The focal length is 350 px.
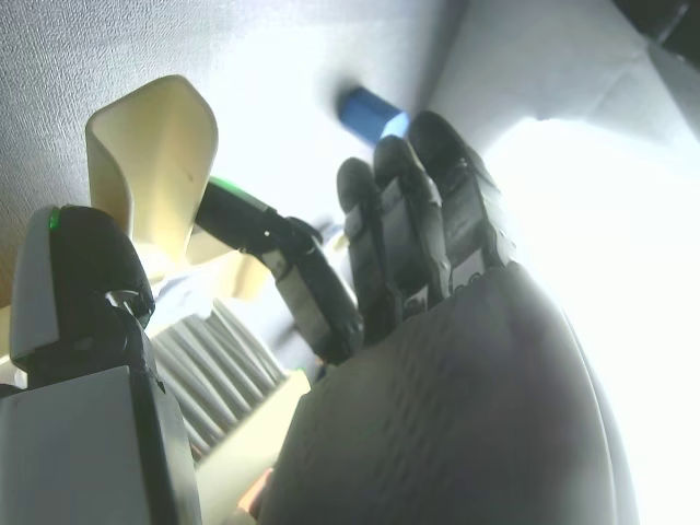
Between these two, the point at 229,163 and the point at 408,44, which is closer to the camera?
the point at 229,163

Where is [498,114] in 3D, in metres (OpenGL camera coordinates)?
(0.103, 0.128, -0.287)

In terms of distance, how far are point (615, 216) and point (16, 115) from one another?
0.341 meters

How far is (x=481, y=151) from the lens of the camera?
0.314 metres

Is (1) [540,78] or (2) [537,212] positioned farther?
(2) [537,212]

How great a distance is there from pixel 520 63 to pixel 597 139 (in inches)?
3.09

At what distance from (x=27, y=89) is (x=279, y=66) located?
0.327 ft

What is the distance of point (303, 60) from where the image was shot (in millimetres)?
179

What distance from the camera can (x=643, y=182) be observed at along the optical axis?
0.244m

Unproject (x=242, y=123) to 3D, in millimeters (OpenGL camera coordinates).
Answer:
(-62, 73, -172)

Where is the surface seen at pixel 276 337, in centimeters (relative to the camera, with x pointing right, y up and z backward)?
(-10.0, -6.9, -37.5)

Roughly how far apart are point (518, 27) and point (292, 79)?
180 millimetres

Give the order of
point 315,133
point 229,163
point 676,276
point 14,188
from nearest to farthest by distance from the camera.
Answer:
point 14,188 < point 229,163 < point 315,133 < point 676,276

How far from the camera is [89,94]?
11.4 centimetres

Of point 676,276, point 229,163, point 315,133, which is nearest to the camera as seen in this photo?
point 229,163

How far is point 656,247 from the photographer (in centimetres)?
26.8

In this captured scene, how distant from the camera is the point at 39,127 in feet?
0.356

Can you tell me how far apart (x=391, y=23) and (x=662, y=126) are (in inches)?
7.14

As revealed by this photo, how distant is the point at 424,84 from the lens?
29.3 cm

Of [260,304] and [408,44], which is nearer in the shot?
[408,44]

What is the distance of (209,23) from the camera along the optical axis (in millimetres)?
131

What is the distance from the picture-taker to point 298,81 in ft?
0.606

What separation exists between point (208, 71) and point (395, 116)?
0.372ft
